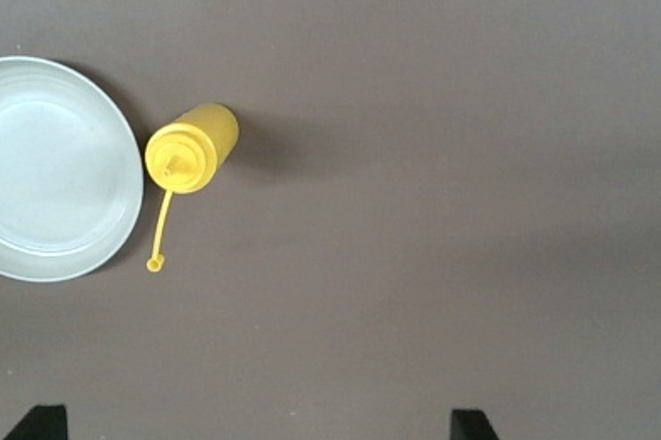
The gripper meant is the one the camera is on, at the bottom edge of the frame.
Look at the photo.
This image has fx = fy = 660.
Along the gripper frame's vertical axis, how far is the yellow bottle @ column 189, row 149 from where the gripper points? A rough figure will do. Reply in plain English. The TCP, moving up or down in the tool frame to center on the yellow bottle @ column 189, row 149, needs to go 5 cm up.
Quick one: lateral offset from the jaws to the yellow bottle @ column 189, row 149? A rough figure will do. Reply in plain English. The side offset from the fingertips to the yellow bottle @ column 189, row 149 works out to 6 cm left.
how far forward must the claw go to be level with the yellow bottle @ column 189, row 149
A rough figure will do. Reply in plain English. The along-axis distance from the fingertips to the yellow bottle @ column 189, row 149 works out to 26 cm.
